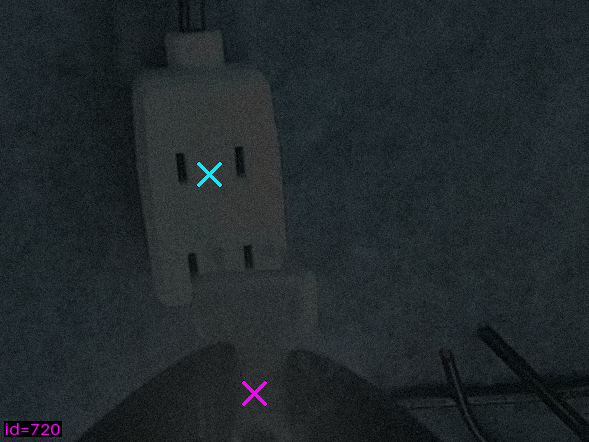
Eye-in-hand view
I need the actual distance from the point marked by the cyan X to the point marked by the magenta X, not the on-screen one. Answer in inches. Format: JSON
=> {"result_in": 1.8}
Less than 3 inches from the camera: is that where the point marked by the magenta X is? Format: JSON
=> {"result": false}
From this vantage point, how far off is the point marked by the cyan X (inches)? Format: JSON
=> {"result_in": 5.7}
